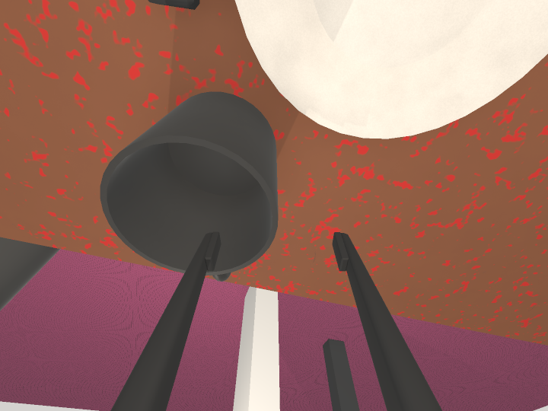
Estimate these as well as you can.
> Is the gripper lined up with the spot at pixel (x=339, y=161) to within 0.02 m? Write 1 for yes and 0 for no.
0
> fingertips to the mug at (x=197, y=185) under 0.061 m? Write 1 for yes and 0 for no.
0
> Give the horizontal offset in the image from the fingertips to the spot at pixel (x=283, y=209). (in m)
Right 0.007 m.
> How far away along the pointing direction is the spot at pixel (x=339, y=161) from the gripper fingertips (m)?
0.116 m.
